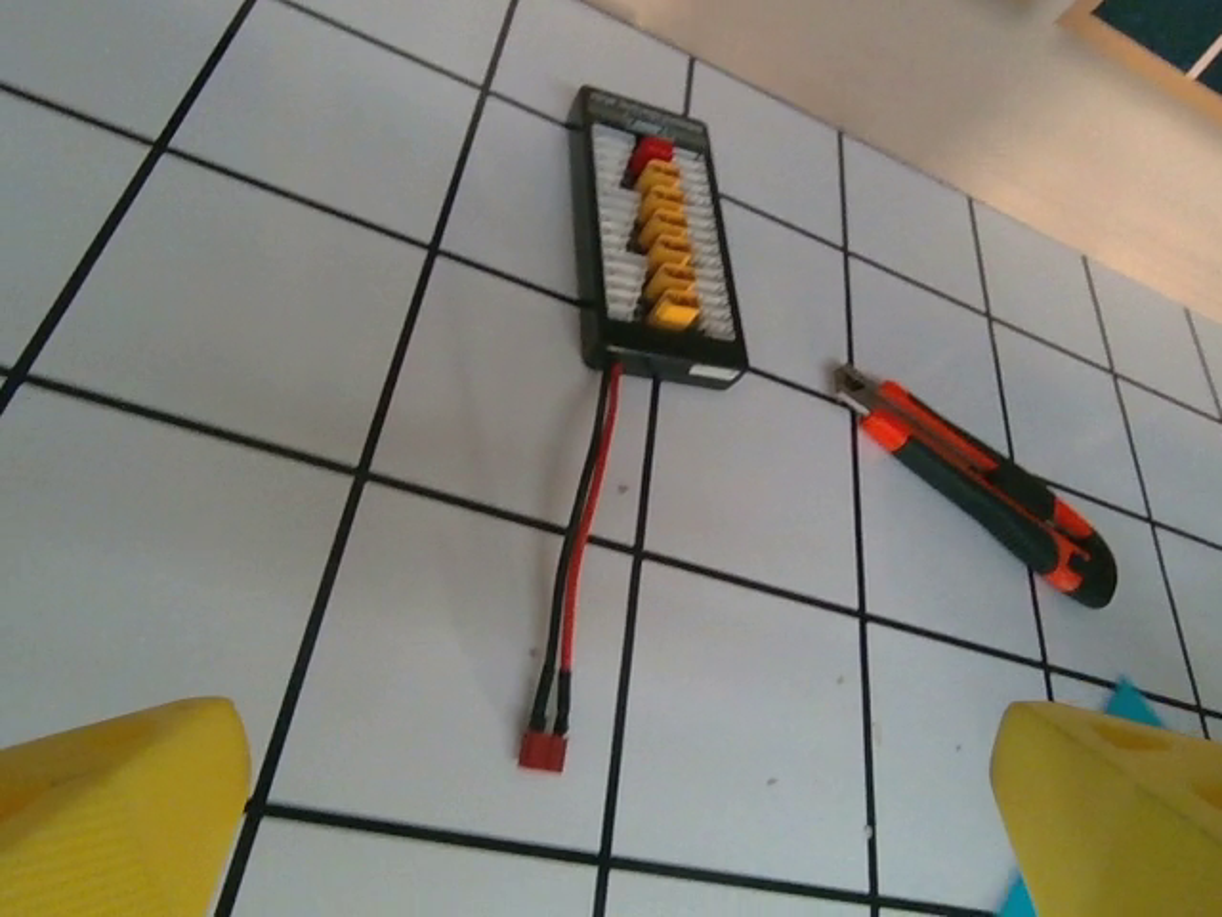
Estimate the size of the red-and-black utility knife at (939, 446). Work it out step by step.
Real size ≈ 16.2 cm
Endpoints: (843, 367), (1114, 588)
Apparent size = sqrt((1114 - 843)^2 + (588 - 367)^2) = 350 px
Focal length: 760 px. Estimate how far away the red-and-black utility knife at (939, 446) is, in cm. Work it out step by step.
Depth = focal length * real size / apparent size = 760 * 16.2 / 350 = 35.2 cm
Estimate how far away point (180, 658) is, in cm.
20.4
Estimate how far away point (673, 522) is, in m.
0.286
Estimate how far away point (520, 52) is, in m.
0.363
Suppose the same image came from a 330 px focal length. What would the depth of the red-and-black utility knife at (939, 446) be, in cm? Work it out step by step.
Depth = focal length * real size / apparent size = 330 * 16.2 / 350 = 15.3 cm
